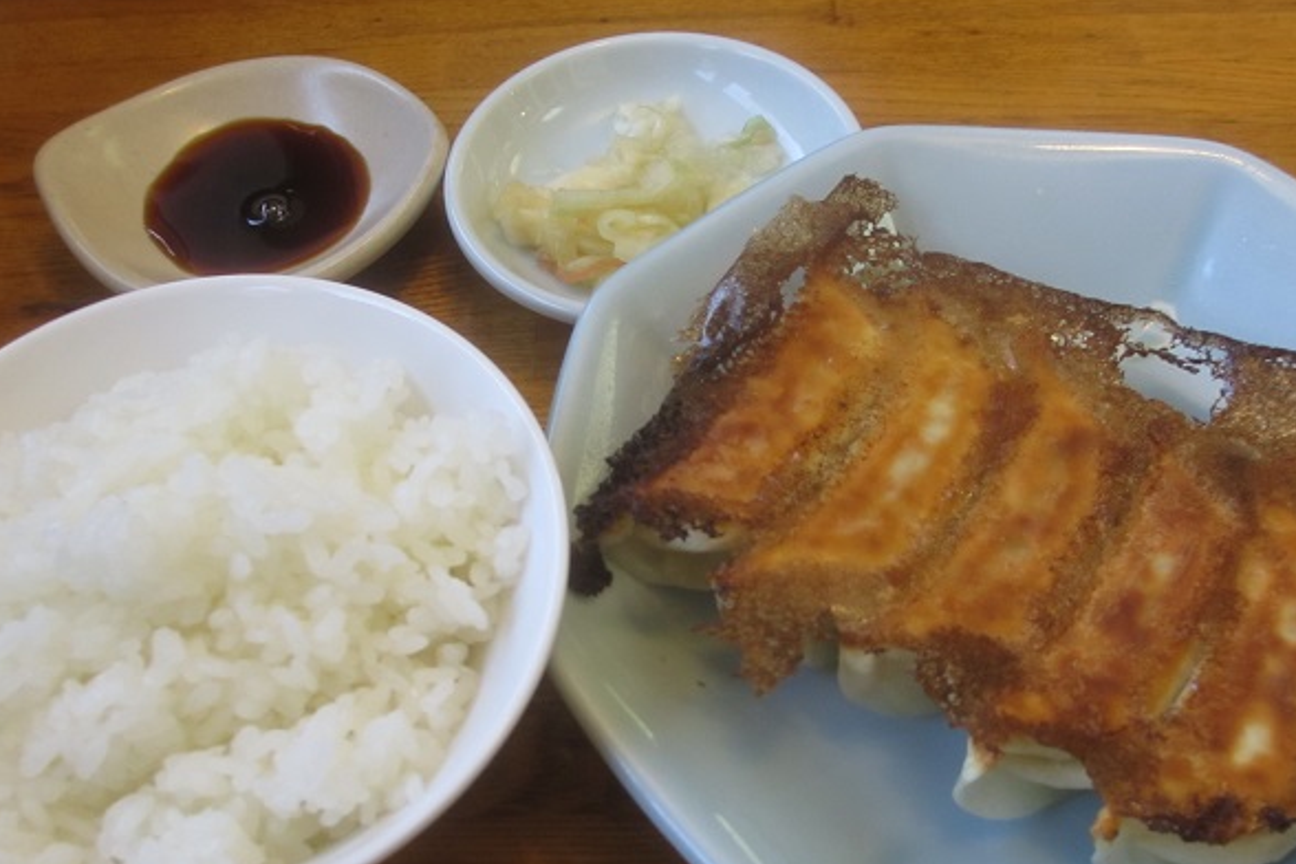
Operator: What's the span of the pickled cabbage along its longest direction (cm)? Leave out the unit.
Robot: 6.4
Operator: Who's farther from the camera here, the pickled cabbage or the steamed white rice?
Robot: pickled cabbage
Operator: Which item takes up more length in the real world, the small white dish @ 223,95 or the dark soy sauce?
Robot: small white dish
